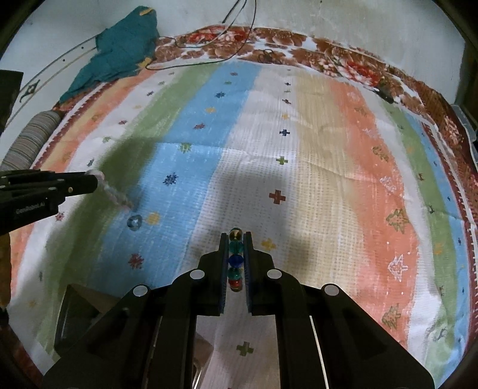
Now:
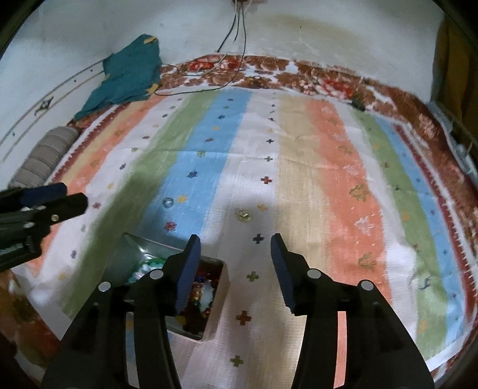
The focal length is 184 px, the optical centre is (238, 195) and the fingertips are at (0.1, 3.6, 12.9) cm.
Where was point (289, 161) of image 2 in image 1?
[312, 167]
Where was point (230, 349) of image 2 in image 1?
out of view
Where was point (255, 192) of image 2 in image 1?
[260, 217]
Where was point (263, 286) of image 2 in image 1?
[259, 364]
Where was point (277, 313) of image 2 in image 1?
out of view
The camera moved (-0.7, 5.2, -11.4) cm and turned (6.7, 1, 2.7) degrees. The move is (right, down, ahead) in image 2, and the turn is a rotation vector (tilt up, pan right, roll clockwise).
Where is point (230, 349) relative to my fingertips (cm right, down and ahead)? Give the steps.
Match in image 1: out of view, so can't triangulate
Depth ~ 15.9 cm
Right of the camera ~ -1.0 cm
Down from the camera ~ 17.9 cm
Offset = (right, down, depth) - fingertips = (-1.0, 17.9, 15.9) - (0.1, 3.6, 12.9) = (-1.1, 14.3, 3.0) cm
If I closed now, would that point be between the fingertips? no
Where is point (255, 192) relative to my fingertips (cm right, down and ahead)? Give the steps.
Match in image 1: (260, 217)
Lens distortion: small
With the camera's turn undone = (260, 217) rotated by (-6.7, -1, -2.7) degrees = (259, 238)
Disparity in y = 238 - 192 = 46 px
Pixels from centre = 238 - 195 = 43 px
Depth = (focal length * move down - pixels from centre * move ahead) / disparity = (184 * 5.2 - 43 * (-11.4)) / 46 = (956.8 - (-490.2)) / 46 = 1447 / 46 = 31.5 cm
Right of the camera = (x - centre x) * depth / focal length = (255 - 238) * 31.5 / 184 = 2.9 cm
Down from the camera = (y - centre y) * depth / focal length = (192 - 195) * 31.5 / 184 = -0.5 cm
Offset = (right, down, depth) - fingertips = (2.9, -0.5, 31.5) - (0.1, 3.6, 12.9) = (2.8, -4.1, 18.6) cm
If I closed now, would that point be between the fingertips? no
